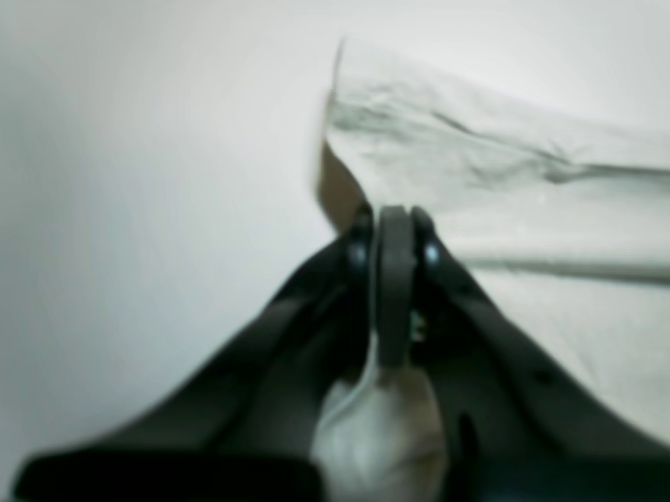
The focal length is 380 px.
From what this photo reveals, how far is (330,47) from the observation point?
121mm

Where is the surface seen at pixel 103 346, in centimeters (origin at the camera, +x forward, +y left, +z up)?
(11.8, 6.6, -2.8)

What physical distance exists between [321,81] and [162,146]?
0.053 metres

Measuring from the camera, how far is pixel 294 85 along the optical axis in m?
0.121

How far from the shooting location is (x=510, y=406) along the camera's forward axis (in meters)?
0.057

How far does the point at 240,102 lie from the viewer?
123 mm

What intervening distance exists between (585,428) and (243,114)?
118mm

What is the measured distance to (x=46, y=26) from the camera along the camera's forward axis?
13.7 centimetres

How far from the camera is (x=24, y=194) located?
12.9 cm

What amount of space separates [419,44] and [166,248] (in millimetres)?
99

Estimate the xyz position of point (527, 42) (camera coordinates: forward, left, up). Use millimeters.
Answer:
(111, -60, 65)

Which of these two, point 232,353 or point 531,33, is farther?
point 531,33

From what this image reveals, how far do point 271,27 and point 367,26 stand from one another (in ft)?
0.100

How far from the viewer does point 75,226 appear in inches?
4.92

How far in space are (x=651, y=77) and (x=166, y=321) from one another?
0.161 m

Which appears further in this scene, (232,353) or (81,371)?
(81,371)

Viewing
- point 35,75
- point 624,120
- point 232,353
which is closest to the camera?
point 232,353

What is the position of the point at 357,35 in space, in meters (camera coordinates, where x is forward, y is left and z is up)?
(0.120, -0.008, 0.068)

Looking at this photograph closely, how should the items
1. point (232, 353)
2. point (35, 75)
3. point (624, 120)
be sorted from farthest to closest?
point (35, 75)
point (624, 120)
point (232, 353)

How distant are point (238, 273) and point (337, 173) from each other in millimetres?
41

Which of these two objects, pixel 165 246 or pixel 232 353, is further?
pixel 165 246

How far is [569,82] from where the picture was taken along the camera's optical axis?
0.351 feet

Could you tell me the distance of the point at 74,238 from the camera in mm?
124
